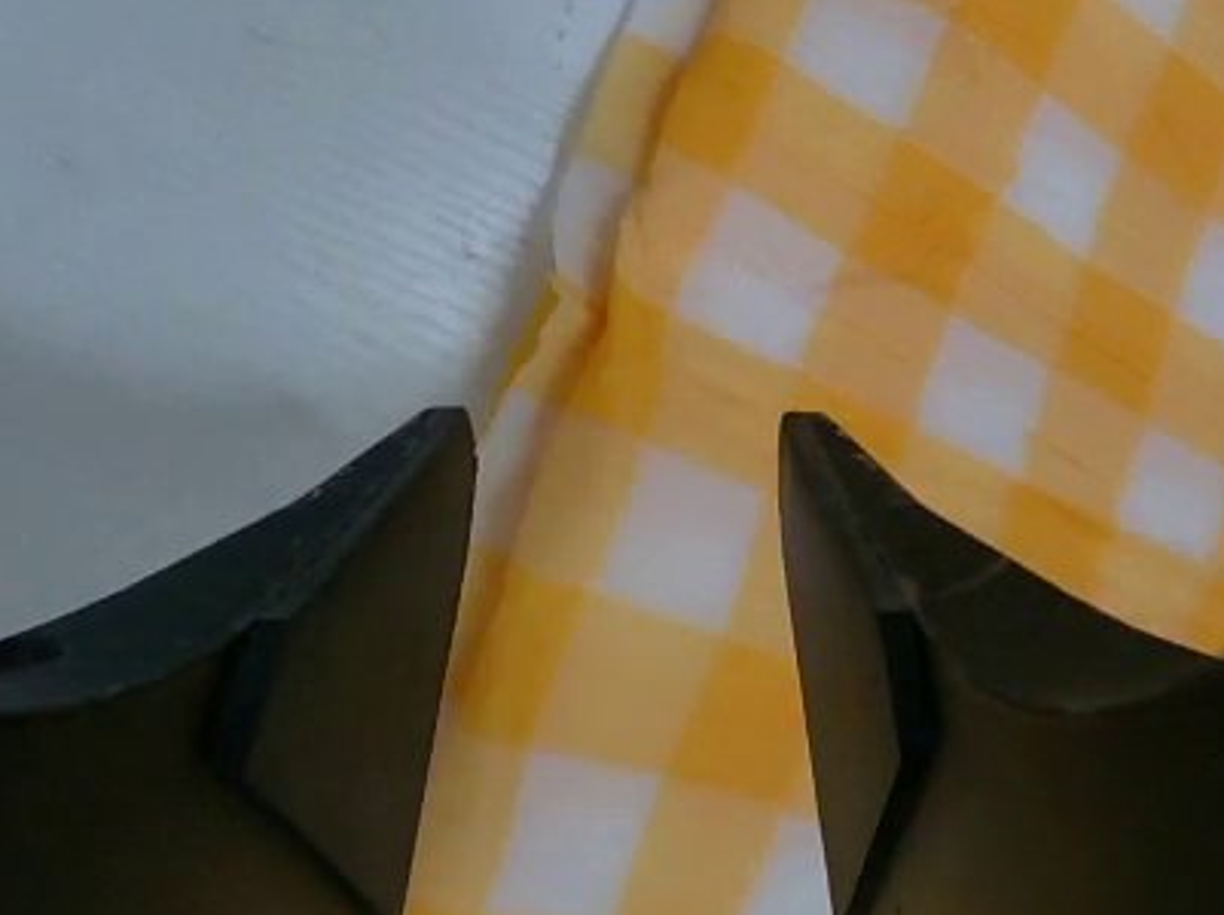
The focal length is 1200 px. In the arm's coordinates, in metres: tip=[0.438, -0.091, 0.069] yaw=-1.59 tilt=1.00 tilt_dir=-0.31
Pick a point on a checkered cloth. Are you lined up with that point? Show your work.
Checkered cloth: pixel (1152, 138)
Going straight down, the gripper lands at: (547, 423)
Gap right in the image ≈ 0.127 m
Gap up in the image ≈ 0.053 m
Image right, in the arm's axes = (cos(yaw), sin(yaw)) = (cos(-1.59), sin(-1.59)) = (-0.019, -1.000)
Image up, in the arm's axes = (-sin(yaw), cos(yaw)) = (1.000, -0.019)
Move = gap right × image right + gap up × image up = 0.127 × (-0.019, -1.000) + 0.053 × (1.000, -0.019) = (0.051, -0.128) m
New position = tip + move = (0.438, -0.091) + (0.051, -0.128) = (0.489, -0.219) m
Length of the move = √(0.051² + (-0.128)²) = 0.138 m
Lined up (within 0.02 m)? 0.138 ≥ 0.02, so no
